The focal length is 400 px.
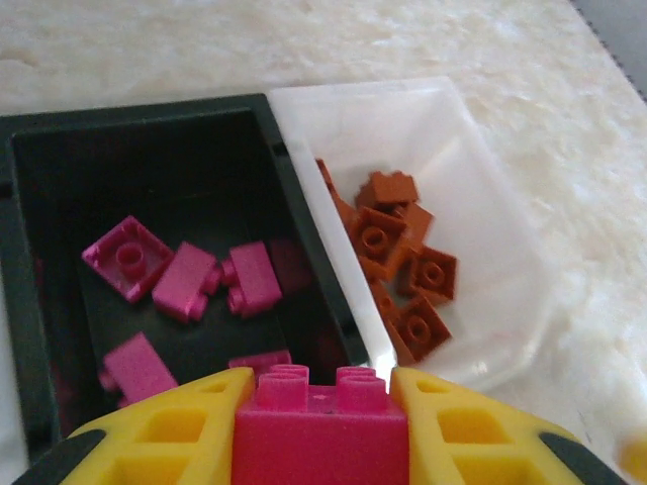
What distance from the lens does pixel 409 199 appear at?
257 mm

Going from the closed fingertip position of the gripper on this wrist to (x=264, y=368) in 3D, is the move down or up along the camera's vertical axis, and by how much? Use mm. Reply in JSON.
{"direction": "down", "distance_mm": 27}

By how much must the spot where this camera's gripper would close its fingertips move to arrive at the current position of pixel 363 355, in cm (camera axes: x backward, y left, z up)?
(-7.0, -1.8, -1.1)

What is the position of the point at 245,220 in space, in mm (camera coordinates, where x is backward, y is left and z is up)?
(-251, 45, 16)

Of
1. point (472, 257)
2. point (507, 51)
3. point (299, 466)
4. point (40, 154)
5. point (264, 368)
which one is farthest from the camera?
point (507, 51)

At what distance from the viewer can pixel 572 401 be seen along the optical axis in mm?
277

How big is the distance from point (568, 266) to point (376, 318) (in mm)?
238

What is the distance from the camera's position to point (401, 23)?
14.88 inches

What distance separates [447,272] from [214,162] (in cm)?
15.9

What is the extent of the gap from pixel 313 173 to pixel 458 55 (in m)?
0.284

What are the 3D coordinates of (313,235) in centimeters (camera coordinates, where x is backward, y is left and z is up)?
(-17.8, 0.1, 0.4)

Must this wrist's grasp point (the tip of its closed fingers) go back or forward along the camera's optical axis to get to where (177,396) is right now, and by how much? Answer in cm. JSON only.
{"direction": "back", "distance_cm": 1.8}

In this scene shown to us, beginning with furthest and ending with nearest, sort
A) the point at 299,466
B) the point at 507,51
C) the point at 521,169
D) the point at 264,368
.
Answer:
the point at 507,51 > the point at 521,169 > the point at 264,368 > the point at 299,466

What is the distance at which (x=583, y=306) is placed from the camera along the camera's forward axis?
312 millimetres

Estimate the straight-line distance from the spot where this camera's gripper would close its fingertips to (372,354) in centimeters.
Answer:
7.5

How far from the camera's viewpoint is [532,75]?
1.340 feet

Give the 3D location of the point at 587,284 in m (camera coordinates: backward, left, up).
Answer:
(-0.322, -0.222, -0.032)

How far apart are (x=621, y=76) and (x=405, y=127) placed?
0.376 meters

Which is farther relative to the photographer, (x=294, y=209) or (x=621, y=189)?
(x=621, y=189)

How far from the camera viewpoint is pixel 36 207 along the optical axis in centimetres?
16.6

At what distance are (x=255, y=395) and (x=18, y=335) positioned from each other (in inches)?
3.93

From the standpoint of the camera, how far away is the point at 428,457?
0.060m

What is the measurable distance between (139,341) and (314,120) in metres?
0.144

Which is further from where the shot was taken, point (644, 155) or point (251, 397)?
point (644, 155)

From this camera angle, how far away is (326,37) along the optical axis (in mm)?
340

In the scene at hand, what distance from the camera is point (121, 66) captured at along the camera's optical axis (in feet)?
0.894

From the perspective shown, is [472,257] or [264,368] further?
[472,257]
